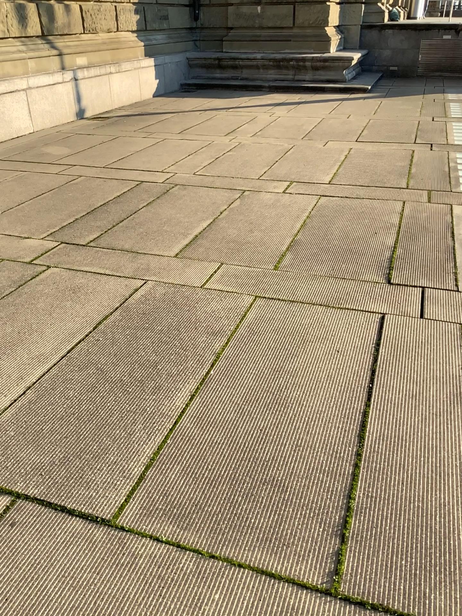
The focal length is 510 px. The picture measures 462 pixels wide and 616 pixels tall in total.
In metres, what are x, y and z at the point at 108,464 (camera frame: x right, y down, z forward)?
(-0.46, 0.61, 1.91)

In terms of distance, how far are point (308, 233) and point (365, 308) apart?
3.89 ft

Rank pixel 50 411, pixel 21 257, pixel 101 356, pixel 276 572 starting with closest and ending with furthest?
pixel 276 572 < pixel 50 411 < pixel 101 356 < pixel 21 257

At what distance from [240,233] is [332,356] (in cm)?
172

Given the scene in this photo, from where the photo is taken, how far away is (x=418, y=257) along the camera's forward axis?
3486mm

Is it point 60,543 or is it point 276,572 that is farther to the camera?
point 60,543

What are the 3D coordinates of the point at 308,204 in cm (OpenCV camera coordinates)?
(70, -86, 454)

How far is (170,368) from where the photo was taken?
2455 millimetres

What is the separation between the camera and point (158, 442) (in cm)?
47

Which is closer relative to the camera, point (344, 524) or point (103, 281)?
point (344, 524)

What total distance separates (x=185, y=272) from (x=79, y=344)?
98 centimetres

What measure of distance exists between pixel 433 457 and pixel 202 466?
874mm

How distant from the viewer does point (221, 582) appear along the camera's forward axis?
1.51 metres

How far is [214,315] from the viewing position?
290 cm

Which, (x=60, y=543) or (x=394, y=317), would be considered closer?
(x=60, y=543)

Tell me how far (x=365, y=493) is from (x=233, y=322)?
1.27 meters

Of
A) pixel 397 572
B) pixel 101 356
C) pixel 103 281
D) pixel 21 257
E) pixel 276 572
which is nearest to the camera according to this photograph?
pixel 276 572

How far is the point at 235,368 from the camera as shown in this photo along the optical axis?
2.45 metres

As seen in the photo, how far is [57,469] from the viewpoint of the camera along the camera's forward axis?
6.27ft

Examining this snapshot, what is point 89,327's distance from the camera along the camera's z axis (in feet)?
9.24

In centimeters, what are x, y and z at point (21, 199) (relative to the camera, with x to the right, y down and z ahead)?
(-203, -99, 495)

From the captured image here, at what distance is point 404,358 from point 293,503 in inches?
41.1

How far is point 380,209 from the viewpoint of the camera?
14.3ft
